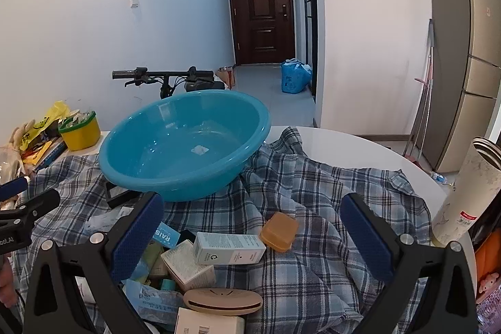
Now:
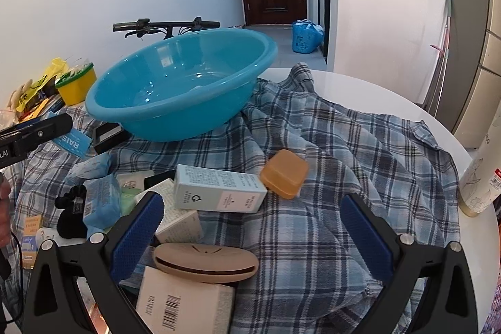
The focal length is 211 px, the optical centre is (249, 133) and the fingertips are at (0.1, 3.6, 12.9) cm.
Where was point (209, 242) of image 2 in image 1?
[222, 286]
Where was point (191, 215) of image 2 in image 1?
[209, 269]
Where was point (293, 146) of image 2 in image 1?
[285, 208]
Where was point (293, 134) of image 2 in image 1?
[285, 197]
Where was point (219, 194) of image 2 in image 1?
[231, 253]
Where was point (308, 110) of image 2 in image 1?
[298, 173]
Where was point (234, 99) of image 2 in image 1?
[236, 170]
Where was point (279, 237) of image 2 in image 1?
[276, 281]
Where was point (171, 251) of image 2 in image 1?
[197, 295]
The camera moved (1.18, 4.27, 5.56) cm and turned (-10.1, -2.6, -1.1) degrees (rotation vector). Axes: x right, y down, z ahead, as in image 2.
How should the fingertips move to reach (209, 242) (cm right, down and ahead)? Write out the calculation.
Same point in image 1: (222, 286)
Lens distortion: too large to triangulate
Depth by eye ≈ 18.4 cm
Right of the camera ≈ -4.0 cm
Down from the camera ≈ 10.8 cm
From the fingertips = (right, down, depth) - fingertips = (-4.0, 10.8, 18.4) - (0.1, 3.6, 12.9) = (-4.1, 7.2, 5.5) cm
Between the fingers? no
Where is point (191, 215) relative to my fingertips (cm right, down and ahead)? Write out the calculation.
Same point in image 1: (209, 269)
Lens distortion: too large to triangulate
Depth by eye ≈ 16.2 cm
Right of the camera ≈ -4.9 cm
Down from the camera ≈ 7.0 cm
From the fingertips = (right, down, depth) - fingertips = (-4.9, 7.0, 16.2) - (0.1, 3.6, 12.9) = (-5.0, 3.4, 3.3) cm
Between the fingers? no
